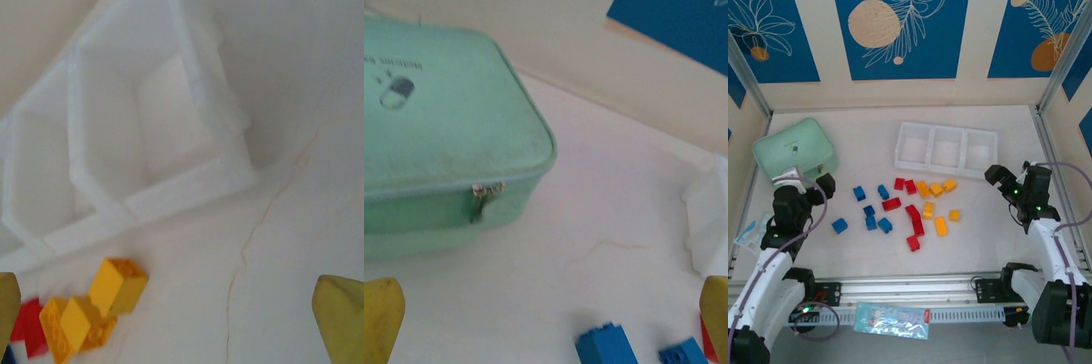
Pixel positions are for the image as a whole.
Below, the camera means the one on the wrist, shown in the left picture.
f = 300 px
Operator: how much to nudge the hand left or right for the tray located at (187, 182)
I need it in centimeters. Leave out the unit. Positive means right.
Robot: +1.5
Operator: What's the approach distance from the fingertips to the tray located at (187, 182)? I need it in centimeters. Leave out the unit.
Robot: 11.5
